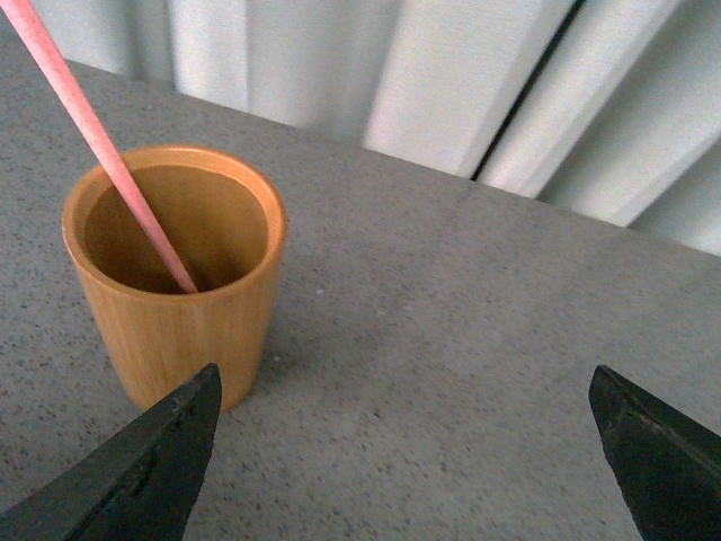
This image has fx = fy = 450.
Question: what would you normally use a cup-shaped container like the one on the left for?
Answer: holding drinks or utensils

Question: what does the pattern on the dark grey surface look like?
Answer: it's dark grey with lots of small lighter speckles scattered over it.

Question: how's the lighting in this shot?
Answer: soft and fairly even

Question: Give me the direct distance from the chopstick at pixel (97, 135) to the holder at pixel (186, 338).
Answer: 8.4 centimetres.

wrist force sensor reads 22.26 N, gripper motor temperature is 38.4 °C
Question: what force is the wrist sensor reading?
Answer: the wrist force sensor is reading 22.26 N.

